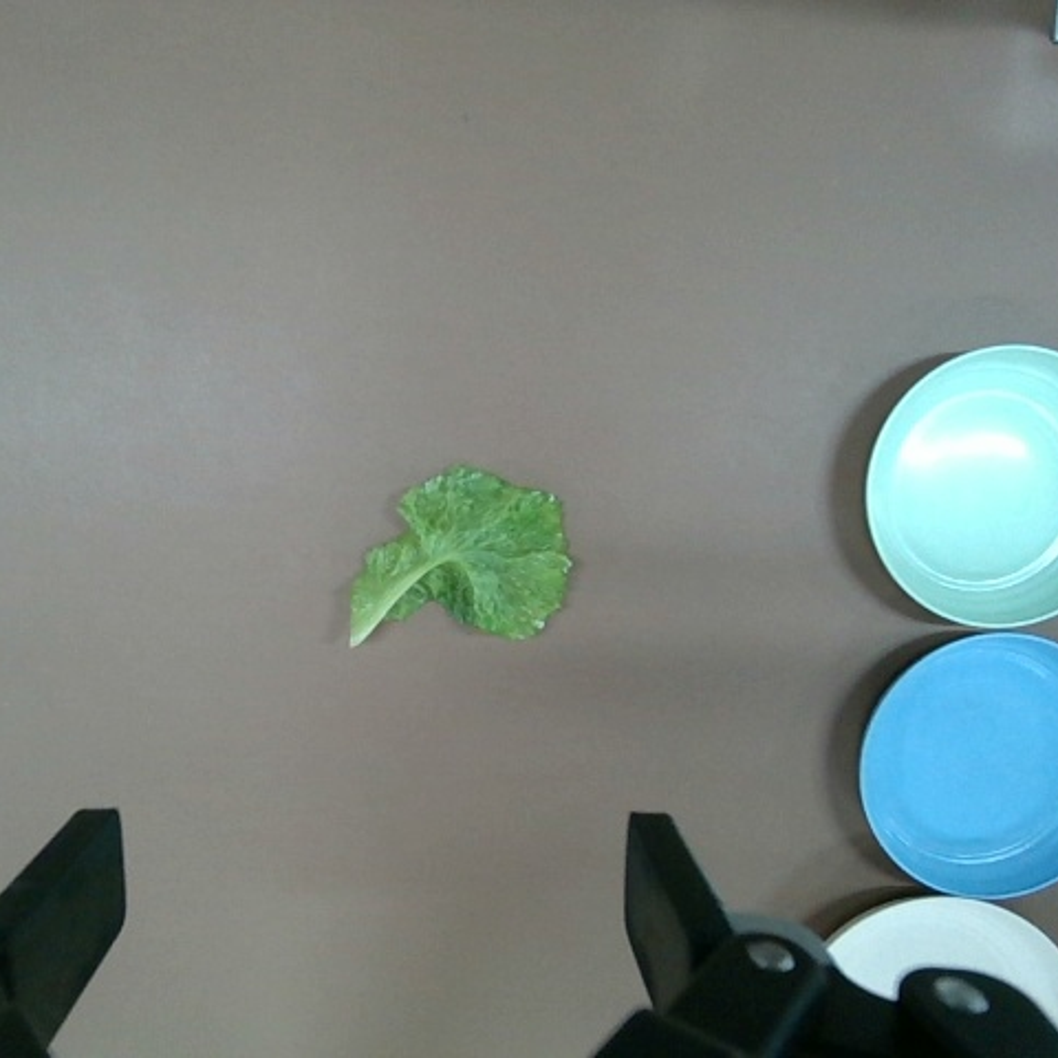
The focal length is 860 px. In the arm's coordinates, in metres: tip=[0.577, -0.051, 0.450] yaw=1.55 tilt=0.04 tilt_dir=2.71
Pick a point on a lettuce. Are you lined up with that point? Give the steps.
Lettuce: pixel (466, 556)
Where the gripper would land: (403, 597)
Gap right in the picture ≈ 0.044 m
Gap up in the picture ≈ 0.028 m
Picture right, in the arm's axes = (cos(yaw), sin(yaw)) = (cos(1.55), sin(1.55)) = (0.021, 1.000)
Picture up, in the arm's axes = (-sin(yaw), cos(yaw)) = (-1.000, 0.021)
Move = gap right × picture right + gap up × picture up = 0.044 × (0.021, 1.000) + 0.028 × (-1.000, 0.021) = (-0.027, 0.045) m
Goal = tip + move = (0.577, -0.051) + (-0.027, 0.045) = (0.550, -0.006) m
Distance to move = √((-0.027)² + 0.045²) = 0.052 m
Lined up (within 0.02 m)? 0.052 ≥ 0.02, so no
